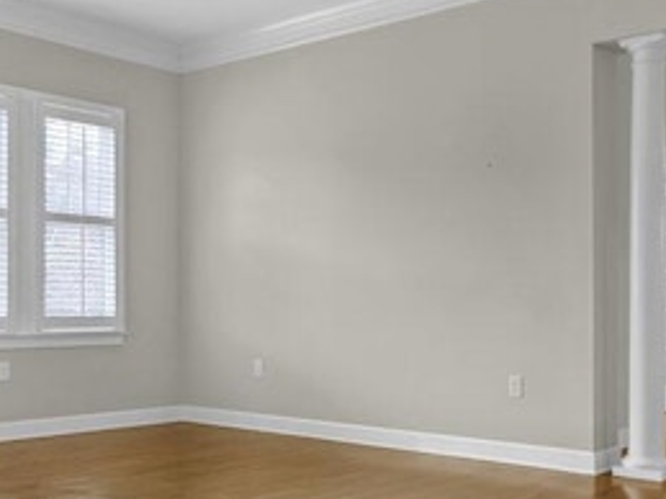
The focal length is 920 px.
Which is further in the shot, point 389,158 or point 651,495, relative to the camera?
point 389,158

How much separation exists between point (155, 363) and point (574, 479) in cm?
352

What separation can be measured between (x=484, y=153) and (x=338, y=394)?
1917 mm

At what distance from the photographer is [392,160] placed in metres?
5.98

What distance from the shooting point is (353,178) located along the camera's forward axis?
20.3 feet

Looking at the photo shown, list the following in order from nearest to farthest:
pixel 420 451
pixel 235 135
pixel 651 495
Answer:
pixel 651 495 < pixel 420 451 < pixel 235 135

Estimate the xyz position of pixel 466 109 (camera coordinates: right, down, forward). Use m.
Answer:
(0.81, -0.84, 5.61)

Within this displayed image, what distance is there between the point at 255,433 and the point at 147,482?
1.89 meters

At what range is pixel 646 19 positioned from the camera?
485cm

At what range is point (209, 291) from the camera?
7.08 m

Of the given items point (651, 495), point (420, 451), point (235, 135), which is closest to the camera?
point (651, 495)

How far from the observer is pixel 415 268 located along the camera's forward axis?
5838mm

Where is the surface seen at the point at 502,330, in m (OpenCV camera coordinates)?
(1.00, 0.48, 5.37)

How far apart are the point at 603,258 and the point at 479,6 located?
169 cm

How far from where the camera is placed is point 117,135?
6905mm

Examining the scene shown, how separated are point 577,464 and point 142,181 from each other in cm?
389

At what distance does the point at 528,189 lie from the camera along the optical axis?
5.31 meters

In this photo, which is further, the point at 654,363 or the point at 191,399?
the point at 191,399

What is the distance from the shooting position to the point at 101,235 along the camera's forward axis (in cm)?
679

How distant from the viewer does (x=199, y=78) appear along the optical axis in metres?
7.27

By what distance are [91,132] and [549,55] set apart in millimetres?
3334

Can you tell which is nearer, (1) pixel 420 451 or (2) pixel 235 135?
(1) pixel 420 451

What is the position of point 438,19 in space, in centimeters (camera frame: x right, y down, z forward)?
(65, -141, 578)
